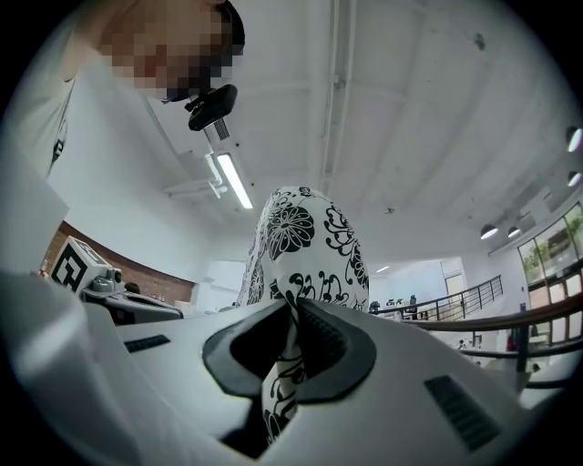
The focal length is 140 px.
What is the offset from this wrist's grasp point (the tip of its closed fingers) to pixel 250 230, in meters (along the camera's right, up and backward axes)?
(-1.160, 0.077, -3.566)

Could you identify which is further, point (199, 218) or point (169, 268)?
point (199, 218)

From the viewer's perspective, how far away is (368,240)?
3.306 meters

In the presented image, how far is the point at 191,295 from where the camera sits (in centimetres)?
285.4

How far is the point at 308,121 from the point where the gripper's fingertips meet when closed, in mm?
2361

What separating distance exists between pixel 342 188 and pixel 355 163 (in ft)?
2.280

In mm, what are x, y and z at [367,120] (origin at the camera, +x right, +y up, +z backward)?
(1150, 1707, -1609)

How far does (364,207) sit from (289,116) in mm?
2910

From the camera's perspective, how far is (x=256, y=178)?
268.4cm

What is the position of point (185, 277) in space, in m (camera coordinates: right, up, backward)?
(-2.480, -1.056, -2.621)

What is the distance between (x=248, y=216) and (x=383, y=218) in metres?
3.924

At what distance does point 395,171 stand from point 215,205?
4349 millimetres

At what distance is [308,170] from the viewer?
2.449 metres

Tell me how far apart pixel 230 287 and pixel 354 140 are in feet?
18.045

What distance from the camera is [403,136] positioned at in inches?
66.17

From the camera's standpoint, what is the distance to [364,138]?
188.8 cm

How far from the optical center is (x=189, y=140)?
1.274 metres

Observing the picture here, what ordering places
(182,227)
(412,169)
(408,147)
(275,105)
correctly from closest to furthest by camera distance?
1. (275,105)
2. (408,147)
3. (412,169)
4. (182,227)

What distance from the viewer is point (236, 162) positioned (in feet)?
7.480

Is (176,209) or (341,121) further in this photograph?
(176,209)

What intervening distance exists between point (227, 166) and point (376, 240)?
3686 millimetres

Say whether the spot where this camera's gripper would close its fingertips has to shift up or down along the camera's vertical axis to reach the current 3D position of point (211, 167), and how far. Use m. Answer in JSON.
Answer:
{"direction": "up", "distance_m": 0.971}

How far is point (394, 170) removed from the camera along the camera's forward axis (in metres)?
2.334

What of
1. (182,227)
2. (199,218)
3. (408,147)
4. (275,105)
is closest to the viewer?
(275,105)

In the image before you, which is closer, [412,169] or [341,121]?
[341,121]

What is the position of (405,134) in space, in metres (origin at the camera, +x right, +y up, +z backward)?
(1.925, 1.659, -1.638)

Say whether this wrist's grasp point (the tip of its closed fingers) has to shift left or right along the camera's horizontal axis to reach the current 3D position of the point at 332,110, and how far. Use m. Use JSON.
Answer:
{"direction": "right", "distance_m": 0.526}
